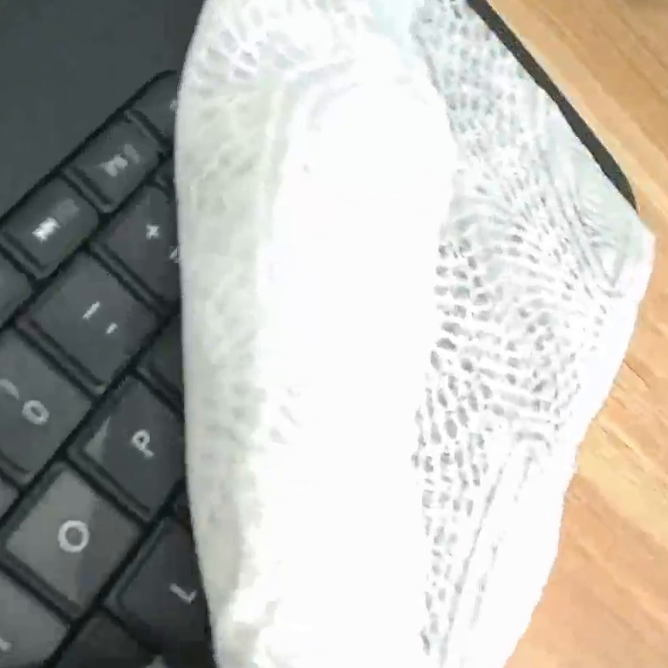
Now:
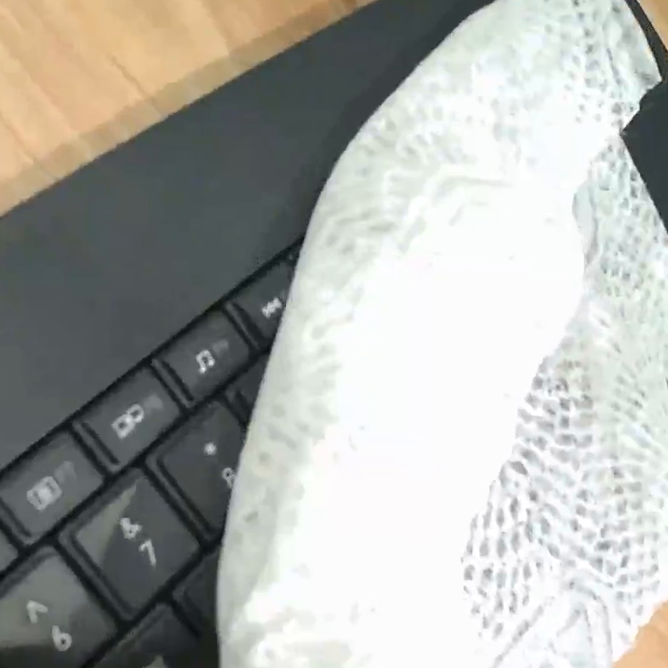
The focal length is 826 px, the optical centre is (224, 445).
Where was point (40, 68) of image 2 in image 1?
out of view
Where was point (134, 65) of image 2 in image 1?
out of view
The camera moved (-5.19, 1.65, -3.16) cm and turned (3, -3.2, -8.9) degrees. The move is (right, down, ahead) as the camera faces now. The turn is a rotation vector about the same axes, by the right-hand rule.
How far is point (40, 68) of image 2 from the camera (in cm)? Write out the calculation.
Match in image 1: out of view, so can't triangulate
Estimated depth ≈ 15.3 cm
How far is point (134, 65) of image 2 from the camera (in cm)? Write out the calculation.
Match in image 1: out of view, so can't triangulate
Estimated depth ≈ 16.2 cm
